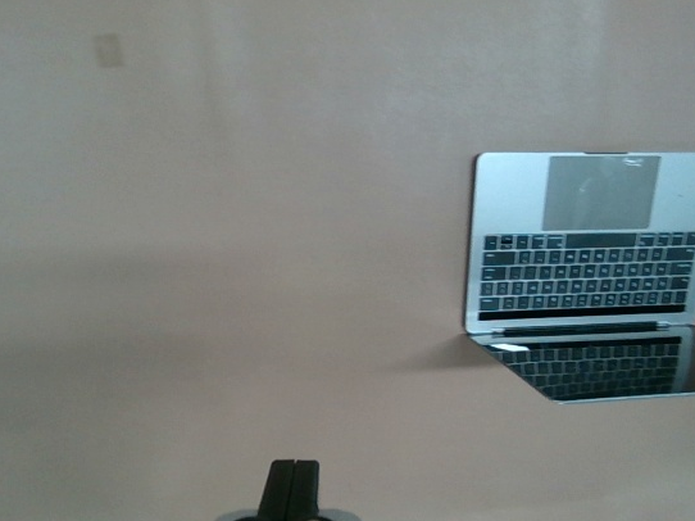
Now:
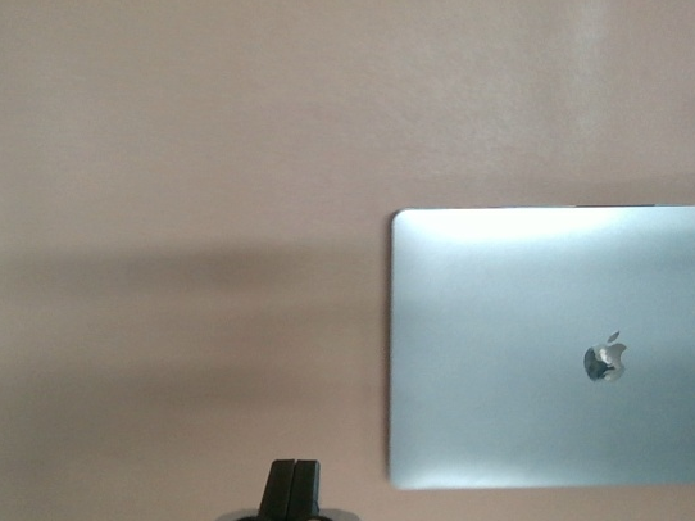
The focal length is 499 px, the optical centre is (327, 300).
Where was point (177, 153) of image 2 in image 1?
[344, 114]
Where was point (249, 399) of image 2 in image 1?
[377, 278]
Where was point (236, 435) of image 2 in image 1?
[367, 304]
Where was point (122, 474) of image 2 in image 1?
[288, 334]
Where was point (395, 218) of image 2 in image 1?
[477, 158]
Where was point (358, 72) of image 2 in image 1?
[459, 66]
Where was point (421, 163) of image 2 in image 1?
[493, 124]
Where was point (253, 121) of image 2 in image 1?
[393, 94]
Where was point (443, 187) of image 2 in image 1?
[505, 139]
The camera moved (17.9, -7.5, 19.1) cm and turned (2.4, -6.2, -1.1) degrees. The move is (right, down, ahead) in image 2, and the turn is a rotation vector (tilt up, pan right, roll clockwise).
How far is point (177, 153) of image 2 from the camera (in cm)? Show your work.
Match in image 1: (344, 114)
Lens distortion: small
Without the rotation = (344, 114) rotated by (-2.4, 6.2, 1.1) degrees = (401, 137)
Parallax in x = 401 - 177 = 224 px
Pixels from centre = 401 - 327 = 74 px
Depth = (focal length × move right - pixels from centre × move ahead) / parallax = (499 × 17.9 - 74 × 19.1) / 224 = (8932.1 - 1413.4) / 224 = 7518.7 / 224 = 33.6 cm
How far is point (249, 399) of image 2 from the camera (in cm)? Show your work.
Match in image 1: (377, 278)
Lens distortion: small
Without the rotation = (377, 278) rotated by (-2.4, 6.2, 1.1) degrees = (433, 300)
Parallax in x = 433 - 249 = 184 px
Pixels from centre = 433 - 327 = 106 px
Depth = (focal length × move right - pixels from centre × move ahead) / parallax = (499 × 17.9 - 106 × 19.1) / 184 = (8932.1 - 2024.6) / 184 = 6907.5 / 184 = 37.5 cm
